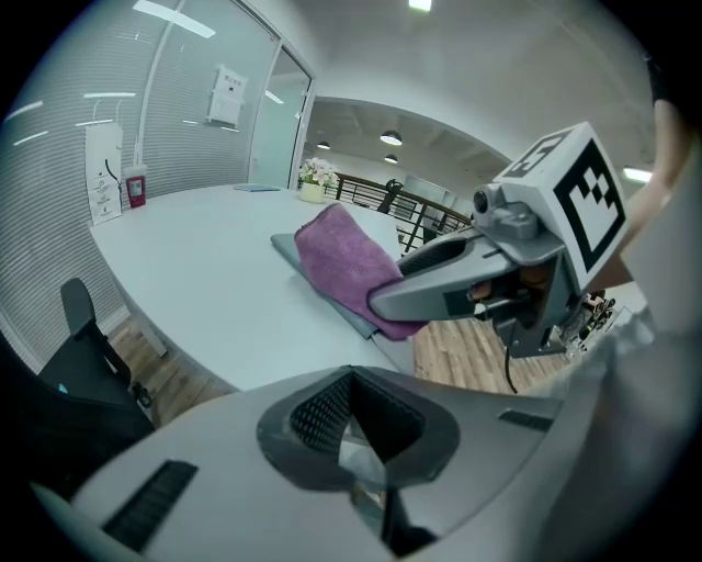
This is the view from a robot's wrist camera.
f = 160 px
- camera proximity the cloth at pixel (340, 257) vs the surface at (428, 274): The surface at (428, 274)
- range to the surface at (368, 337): 14.1 cm
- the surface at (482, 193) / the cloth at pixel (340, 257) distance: 12.7 cm
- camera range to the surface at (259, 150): 156.9 cm
